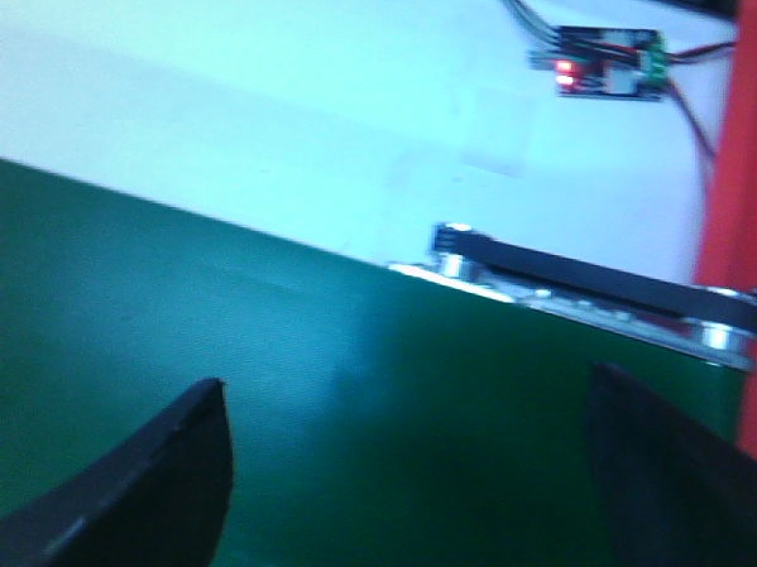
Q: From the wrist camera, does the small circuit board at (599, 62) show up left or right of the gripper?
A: right
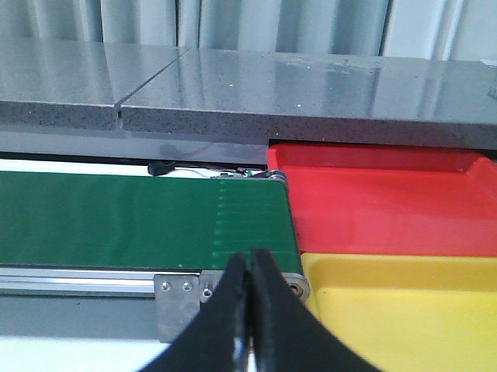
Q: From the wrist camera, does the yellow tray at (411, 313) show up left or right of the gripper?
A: right
